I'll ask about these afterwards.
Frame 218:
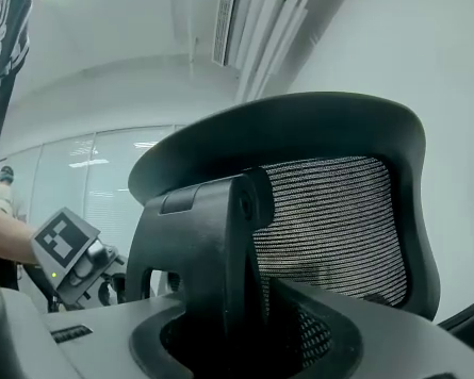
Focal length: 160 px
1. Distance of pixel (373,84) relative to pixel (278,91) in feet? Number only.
5.2
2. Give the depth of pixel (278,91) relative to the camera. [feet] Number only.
6.9
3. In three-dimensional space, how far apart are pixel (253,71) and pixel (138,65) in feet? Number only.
6.0
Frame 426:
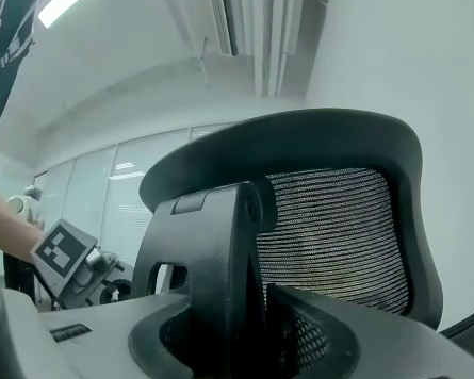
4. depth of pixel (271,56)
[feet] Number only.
4.4
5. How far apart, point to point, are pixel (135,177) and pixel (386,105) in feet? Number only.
7.4
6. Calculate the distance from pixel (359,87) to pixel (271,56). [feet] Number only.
3.4
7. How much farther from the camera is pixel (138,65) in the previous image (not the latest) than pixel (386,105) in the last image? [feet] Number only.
4.7
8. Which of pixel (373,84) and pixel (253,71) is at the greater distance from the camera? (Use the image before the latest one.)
pixel (253,71)
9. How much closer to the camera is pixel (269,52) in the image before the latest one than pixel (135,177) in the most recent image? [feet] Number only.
1.2
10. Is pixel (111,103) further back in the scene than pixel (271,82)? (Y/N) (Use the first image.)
N
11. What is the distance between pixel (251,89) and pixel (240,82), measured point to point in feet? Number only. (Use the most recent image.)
0.7
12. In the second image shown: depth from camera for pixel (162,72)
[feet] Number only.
6.7
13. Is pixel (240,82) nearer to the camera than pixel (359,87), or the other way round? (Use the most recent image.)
pixel (359,87)
